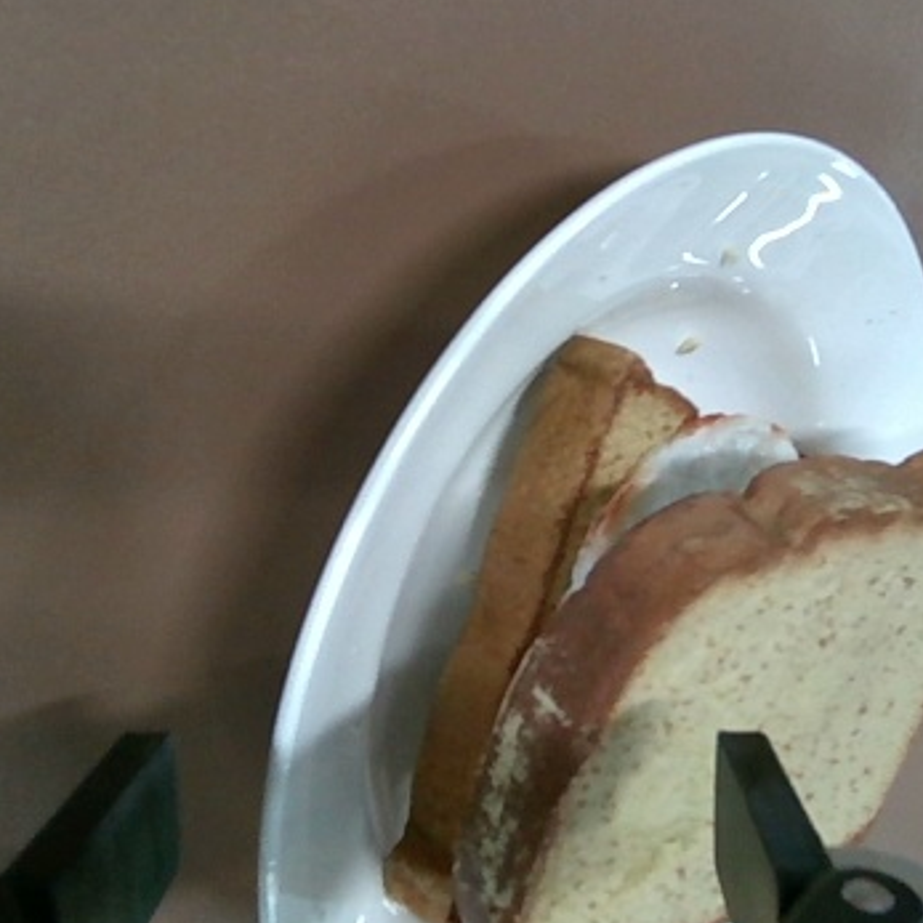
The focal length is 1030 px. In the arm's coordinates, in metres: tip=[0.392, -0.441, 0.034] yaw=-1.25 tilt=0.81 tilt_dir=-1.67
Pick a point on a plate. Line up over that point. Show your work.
Plate: at (748, 262)
Going straight down, the gripper lands at: (446, 763)
Error right in the image ≈ 0.110 m
Error up in the image ≈ 0.055 m
Image right, in the arm's axes = (cos(yaw), sin(yaw)) = (cos(-1.25), sin(-1.25)) = (0.315, -0.949)
Image up, in the arm's axes = (-sin(yaw), cos(yaw)) = (0.949, 0.315)
Move = error right × image right + error up × image up = 0.110 × (0.315, -0.949) + 0.055 × (0.949, 0.315) = (0.087, -0.087) m
New position = tip + move = (0.392, -0.441) + (0.087, -0.087) = (0.479, -0.528) m
Length of the move = √(0.087² + (-0.087)²) = 0.123 m
Already lined up (within 0.02 m)? 0.123 ≥ 0.02, so no
